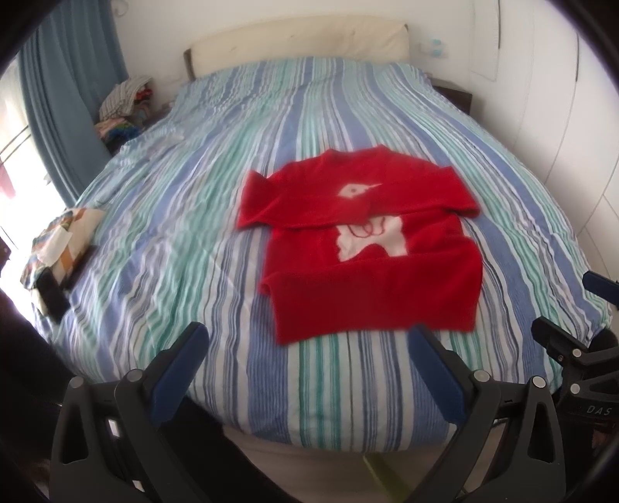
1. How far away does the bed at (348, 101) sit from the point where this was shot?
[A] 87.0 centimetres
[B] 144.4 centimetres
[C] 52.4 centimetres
A
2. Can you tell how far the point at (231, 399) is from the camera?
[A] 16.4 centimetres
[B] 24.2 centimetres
B
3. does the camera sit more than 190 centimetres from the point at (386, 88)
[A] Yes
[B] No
B
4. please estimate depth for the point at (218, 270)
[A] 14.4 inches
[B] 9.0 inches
A
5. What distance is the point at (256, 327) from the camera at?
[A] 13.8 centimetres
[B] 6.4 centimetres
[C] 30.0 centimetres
C
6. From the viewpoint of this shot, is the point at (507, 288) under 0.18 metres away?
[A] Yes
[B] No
B
